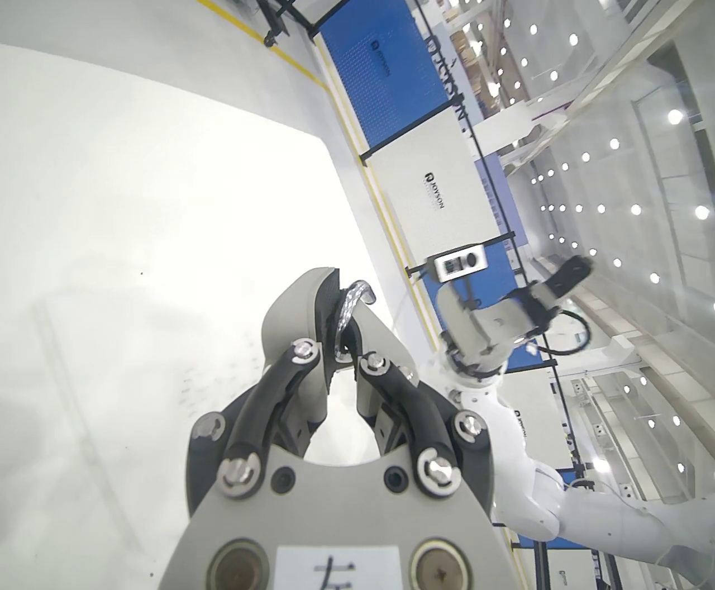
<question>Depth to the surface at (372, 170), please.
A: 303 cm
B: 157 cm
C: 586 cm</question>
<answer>A</answer>
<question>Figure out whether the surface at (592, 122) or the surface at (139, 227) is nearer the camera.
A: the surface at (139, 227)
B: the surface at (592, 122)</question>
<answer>A</answer>
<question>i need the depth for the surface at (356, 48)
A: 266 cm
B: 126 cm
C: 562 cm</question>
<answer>A</answer>
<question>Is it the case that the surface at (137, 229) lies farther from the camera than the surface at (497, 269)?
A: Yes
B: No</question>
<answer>B</answer>
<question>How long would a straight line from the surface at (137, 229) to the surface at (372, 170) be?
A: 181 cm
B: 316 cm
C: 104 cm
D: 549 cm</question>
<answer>B</answer>
